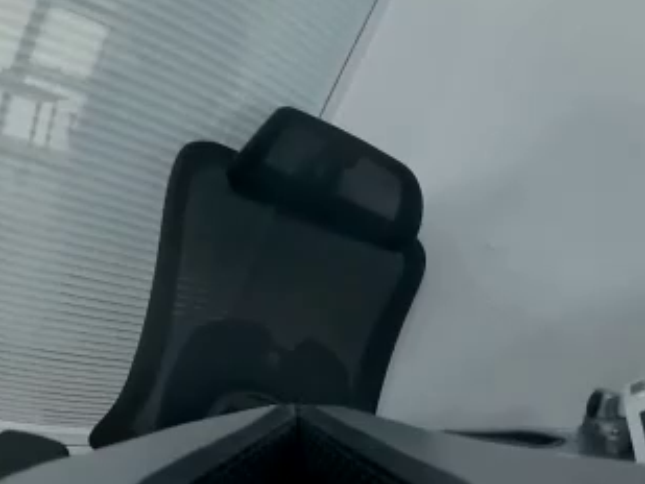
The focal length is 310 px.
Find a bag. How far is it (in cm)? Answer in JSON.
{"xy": [255, 353], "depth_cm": 50.4}
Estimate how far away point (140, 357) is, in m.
0.43
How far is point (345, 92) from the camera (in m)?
0.62
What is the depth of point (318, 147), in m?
0.54
